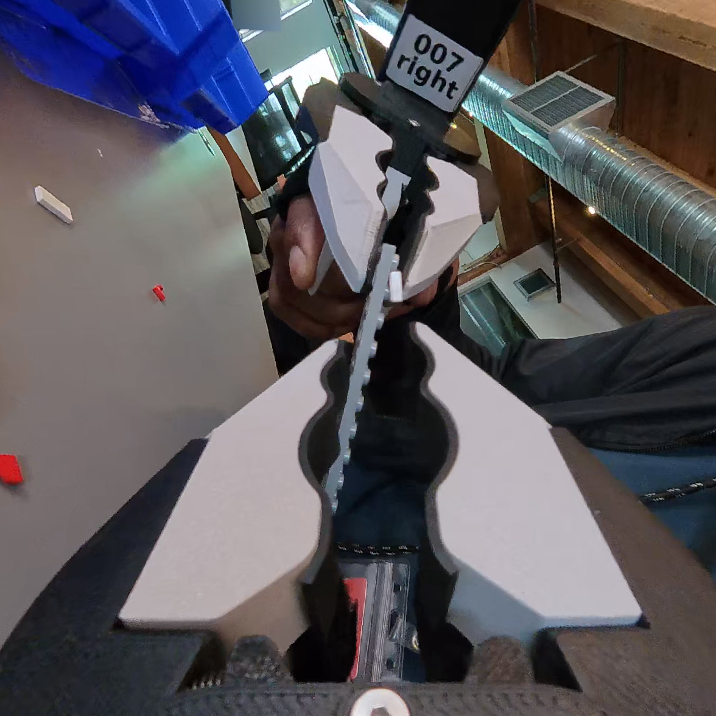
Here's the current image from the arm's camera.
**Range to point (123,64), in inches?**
About 17 in from the camera.

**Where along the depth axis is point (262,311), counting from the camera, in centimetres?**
About 51 cm from the camera.

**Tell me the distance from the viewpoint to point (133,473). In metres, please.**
The depth is 0.18 m.

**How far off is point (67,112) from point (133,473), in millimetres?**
I'd say 231 mm.

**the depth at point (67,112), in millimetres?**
Roughly 298 mm from the viewpoint.

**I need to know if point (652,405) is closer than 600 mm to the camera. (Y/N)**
Y

